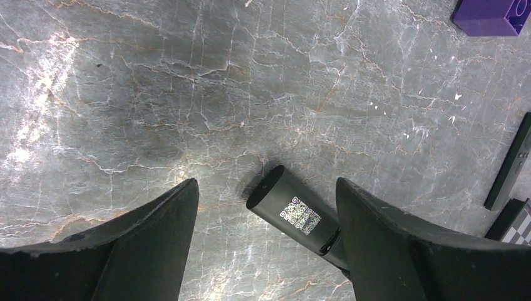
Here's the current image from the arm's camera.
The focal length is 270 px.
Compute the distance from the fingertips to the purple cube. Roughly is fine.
218 mm
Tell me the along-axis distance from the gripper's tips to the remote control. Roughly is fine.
155 mm
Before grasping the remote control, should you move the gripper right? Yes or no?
yes
